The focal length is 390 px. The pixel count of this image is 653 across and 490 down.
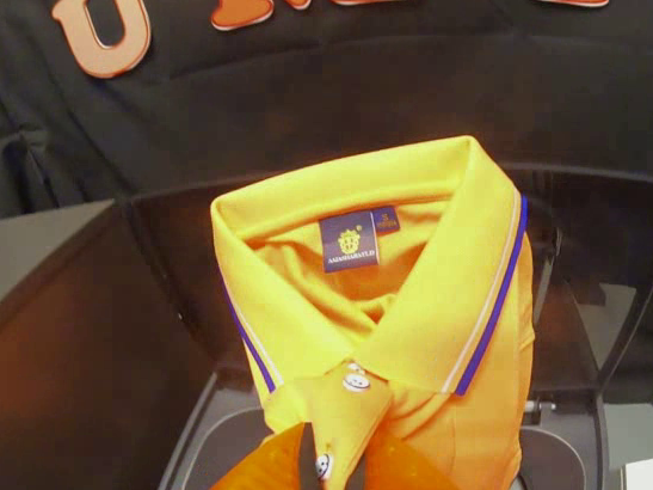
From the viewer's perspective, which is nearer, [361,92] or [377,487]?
[377,487]

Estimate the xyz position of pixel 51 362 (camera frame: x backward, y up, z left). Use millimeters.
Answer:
(-243, -103, 221)

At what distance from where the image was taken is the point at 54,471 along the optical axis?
20.6 cm

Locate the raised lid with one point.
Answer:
[24,387]

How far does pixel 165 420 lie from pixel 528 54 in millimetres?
757

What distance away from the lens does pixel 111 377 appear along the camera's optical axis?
0.970ft

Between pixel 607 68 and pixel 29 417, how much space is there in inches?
34.92

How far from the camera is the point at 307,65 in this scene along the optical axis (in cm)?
60.9

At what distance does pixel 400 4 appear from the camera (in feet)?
1.654

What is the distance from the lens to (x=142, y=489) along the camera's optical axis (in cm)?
27.9

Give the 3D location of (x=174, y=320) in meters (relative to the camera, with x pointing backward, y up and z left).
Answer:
(-0.378, -0.088, 0.158)

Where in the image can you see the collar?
(466, 280)

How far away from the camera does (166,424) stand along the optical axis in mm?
337

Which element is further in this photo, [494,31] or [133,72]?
[133,72]

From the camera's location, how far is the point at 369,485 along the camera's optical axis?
9.0 cm

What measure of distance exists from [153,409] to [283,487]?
1.009 feet

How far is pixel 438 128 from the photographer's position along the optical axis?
0.615m

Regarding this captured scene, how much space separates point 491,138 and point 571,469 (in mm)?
565
